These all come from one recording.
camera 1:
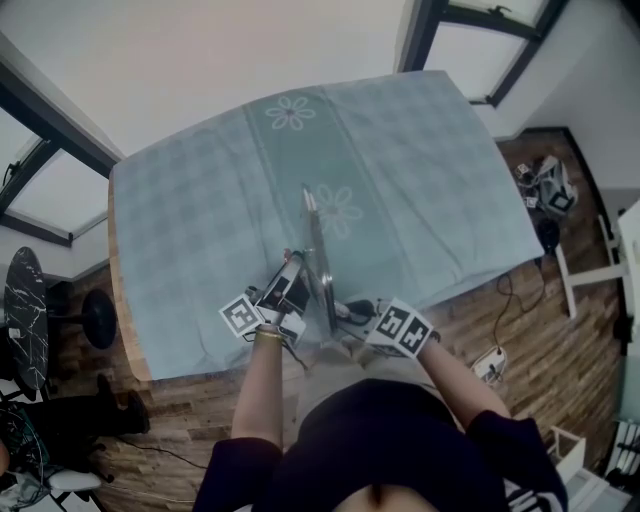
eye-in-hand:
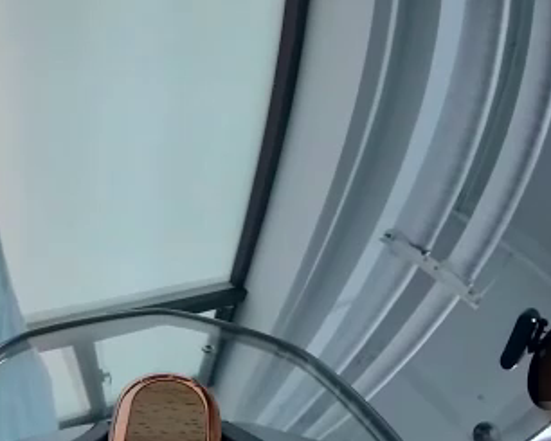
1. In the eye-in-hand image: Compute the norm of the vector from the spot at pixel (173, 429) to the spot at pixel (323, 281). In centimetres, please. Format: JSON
{"value_cm": 138.8}
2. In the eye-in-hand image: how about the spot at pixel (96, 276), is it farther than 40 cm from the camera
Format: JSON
{"value": true}
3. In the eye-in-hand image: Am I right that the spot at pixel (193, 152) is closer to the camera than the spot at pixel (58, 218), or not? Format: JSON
{"value": false}
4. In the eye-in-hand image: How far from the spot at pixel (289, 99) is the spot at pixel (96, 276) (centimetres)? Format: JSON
{"value_cm": 109.6}
